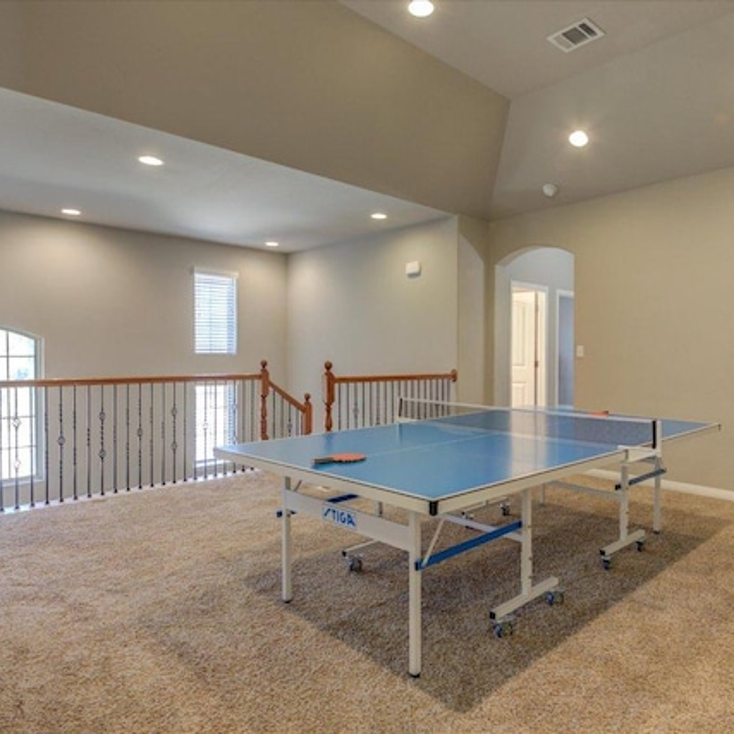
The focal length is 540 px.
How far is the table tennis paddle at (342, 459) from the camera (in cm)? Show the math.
Edge pixels: (312, 460), (366, 457)
Physical span ≈ 22.5 cm
Span in pixels = √((366 − 312)² + (460 − 457)²) = 54 px
Depth = focal length × physical span / span in pixels = 540 × 22.5 / 54 = 225.0 cm
